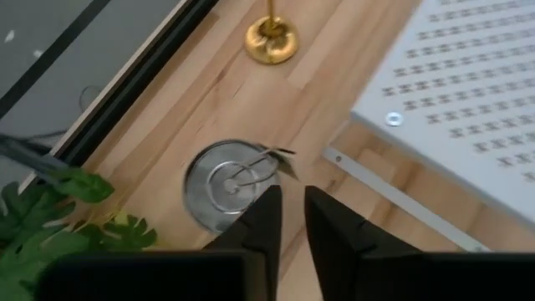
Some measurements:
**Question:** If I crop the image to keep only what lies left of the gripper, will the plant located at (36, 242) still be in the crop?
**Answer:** yes

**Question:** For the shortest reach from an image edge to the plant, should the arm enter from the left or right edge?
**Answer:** left

